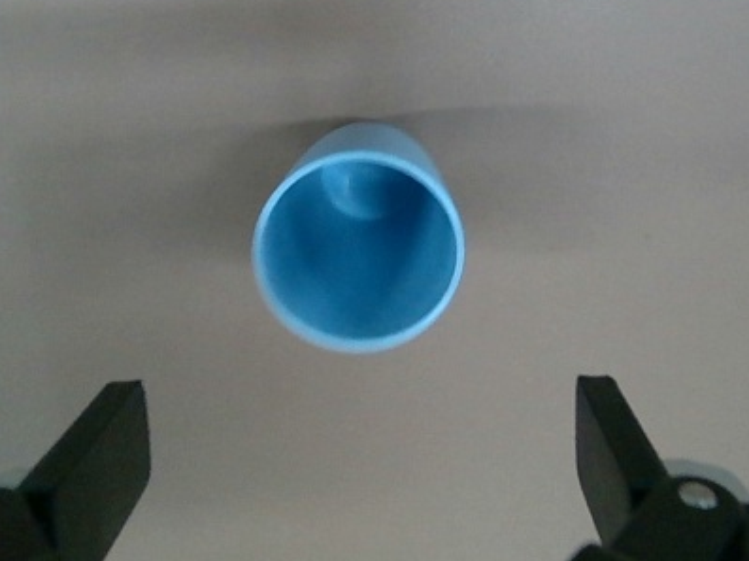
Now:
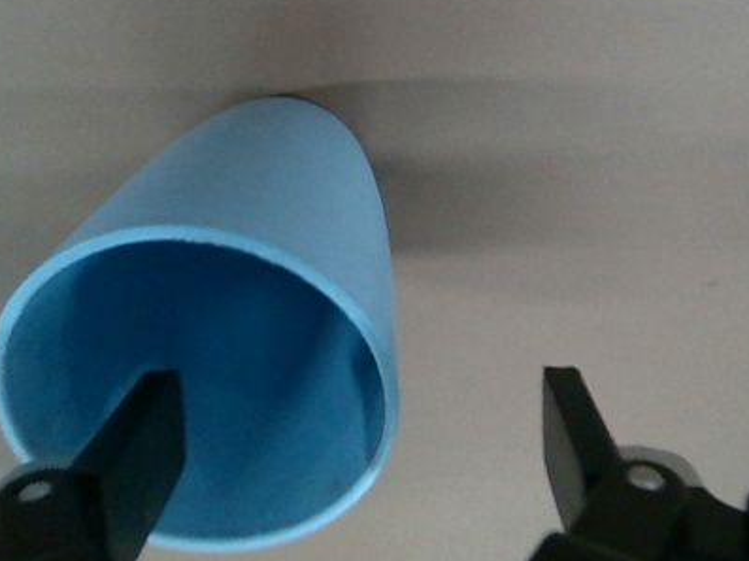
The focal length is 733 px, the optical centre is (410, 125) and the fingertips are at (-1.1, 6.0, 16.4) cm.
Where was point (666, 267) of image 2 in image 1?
[617, 226]
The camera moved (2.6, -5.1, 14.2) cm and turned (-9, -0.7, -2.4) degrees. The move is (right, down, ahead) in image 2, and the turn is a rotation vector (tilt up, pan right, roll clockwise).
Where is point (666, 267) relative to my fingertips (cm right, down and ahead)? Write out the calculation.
In image 1: (617, 226)
Lens distortion: small
Corrected for the turn = (617, 226) rotated by (9, 0.7, 2.4) degrees = (623, 119)
Shift in y = 119 - 267 = -148 px
Pixels from centre = 119 - 125 = -6 px
Depth = (focal length × move down - pixels from centre × move ahead) / shift = (733 × (-5.1) - (-6) × 14.2) / (-148) = (-3738.3 - (-85.2)) / (-148) = -3653.1 / (-148) = 24.7 cm
Right of the camera = (x - centre x) × depth / focal length = (666 - 410) × 24.7 / 733 = 8.6 cm
Down from the camera = (y - centre y) × depth / focal length = (267 - 125) × 24.7 / 733 = 4.8 cm
Offset = (right, down, depth) - fingertips = (8.6, 4.8, 24.7) - (-1.1, 6.0, 16.4) = (9.7, -1.2, 8.3) cm
Between the fingers? no
